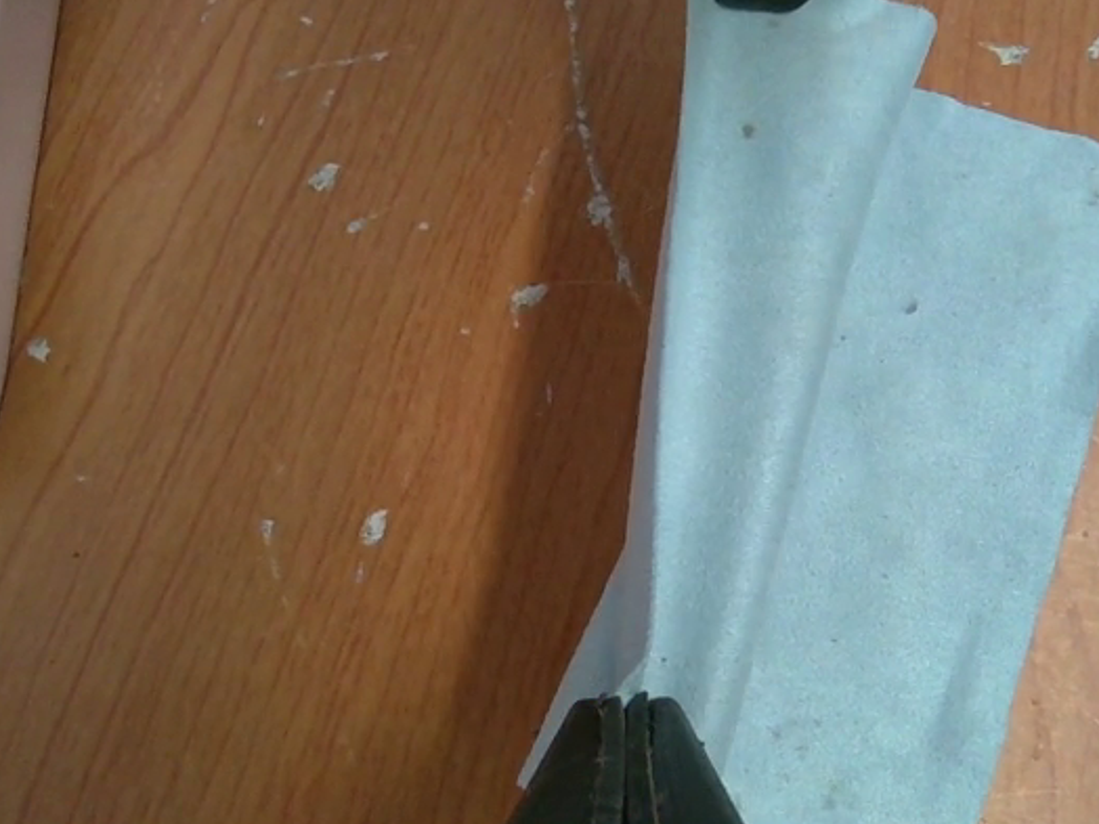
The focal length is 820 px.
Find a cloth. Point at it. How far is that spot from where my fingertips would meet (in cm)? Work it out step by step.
Where the fingertips would meet: pixel (623, 751), depth ≈ 9.5 cm
Cloth: pixel (873, 489), depth ≈ 13.7 cm
Ahead = object depth - fingertip depth = 13.7 - 9.5 = 4.2 cm
Right of the fingertips ≈ 4.2 cm
Down from the fingertips ≈ -2.8 cm
Total distance = √(ahead² + right² + down²) = √(4.2² + 4.2² + (-2.8)²) = 6.6 cm
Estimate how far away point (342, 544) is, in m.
0.137
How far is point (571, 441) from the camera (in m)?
0.141
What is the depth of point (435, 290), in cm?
14.8
